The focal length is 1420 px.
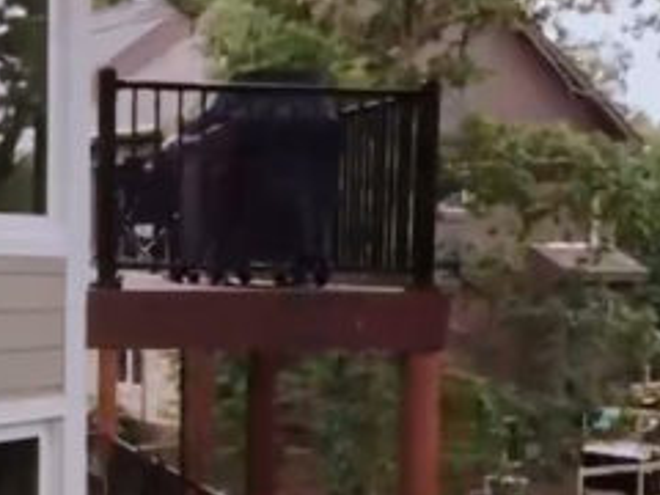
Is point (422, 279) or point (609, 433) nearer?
point (422, 279)

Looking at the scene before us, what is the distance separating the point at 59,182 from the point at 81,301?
15.6 inches

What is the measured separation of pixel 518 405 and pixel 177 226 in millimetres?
9224

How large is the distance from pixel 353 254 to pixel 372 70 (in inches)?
251

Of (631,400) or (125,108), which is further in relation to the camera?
(631,400)

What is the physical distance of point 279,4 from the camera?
13.0m

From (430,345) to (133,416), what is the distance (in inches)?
515

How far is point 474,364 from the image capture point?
1588 cm

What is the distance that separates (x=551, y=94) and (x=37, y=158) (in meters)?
16.5

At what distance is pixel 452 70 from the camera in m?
12.9

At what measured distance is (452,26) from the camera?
43.4 ft

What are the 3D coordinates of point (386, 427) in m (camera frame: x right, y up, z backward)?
(0.54, -1.78, -14.15)

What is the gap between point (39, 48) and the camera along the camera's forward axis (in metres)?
4.28

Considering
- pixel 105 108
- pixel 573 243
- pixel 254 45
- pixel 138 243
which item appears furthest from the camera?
pixel 573 243

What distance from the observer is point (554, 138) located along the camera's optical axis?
13747 mm

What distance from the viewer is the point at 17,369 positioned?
4.14 meters

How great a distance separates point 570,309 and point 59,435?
11.4 meters

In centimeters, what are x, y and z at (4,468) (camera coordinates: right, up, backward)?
(-97, -66, -416)

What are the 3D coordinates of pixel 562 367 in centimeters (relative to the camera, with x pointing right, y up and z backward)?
(240, -127, -1539)

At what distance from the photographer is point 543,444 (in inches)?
635

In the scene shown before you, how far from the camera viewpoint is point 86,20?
442cm

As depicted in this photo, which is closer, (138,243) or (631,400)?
(138,243)

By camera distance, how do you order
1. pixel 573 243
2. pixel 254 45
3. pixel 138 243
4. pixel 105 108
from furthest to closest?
pixel 573 243 > pixel 254 45 > pixel 138 243 > pixel 105 108
